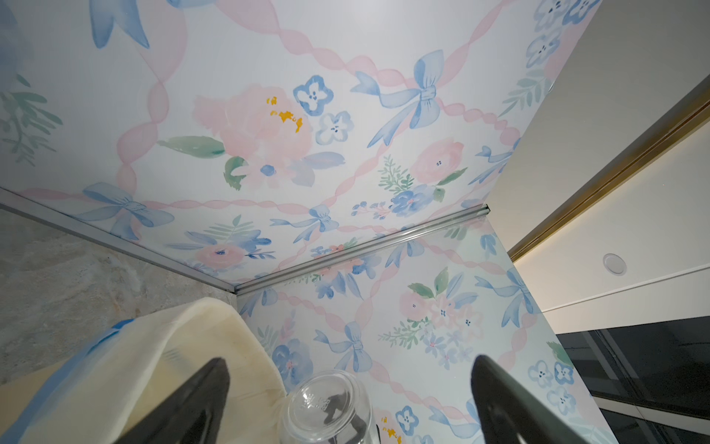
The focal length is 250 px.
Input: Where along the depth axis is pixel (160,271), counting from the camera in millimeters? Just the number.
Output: 577
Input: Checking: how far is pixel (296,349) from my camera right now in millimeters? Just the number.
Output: 807
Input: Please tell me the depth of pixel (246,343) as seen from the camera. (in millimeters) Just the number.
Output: 300
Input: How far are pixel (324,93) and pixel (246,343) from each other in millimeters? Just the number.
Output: 350
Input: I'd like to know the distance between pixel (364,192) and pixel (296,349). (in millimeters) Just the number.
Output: 529
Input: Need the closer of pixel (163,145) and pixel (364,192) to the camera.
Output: pixel (163,145)
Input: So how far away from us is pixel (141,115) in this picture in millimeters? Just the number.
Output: 336
